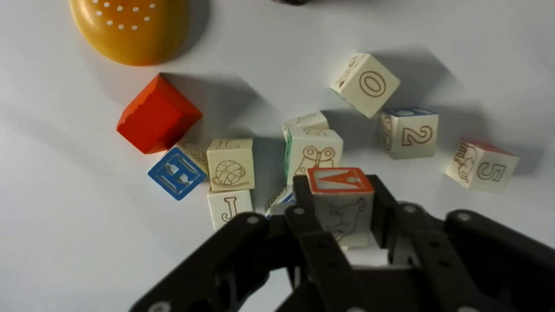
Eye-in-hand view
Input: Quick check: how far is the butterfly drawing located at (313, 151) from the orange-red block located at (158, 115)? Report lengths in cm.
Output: ~10.0 centimetres
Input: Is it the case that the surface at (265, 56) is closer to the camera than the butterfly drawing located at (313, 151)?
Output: No
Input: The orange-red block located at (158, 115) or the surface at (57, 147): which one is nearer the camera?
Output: The orange-red block located at (158, 115)
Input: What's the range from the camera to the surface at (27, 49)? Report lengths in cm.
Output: ~21.3 centimetres
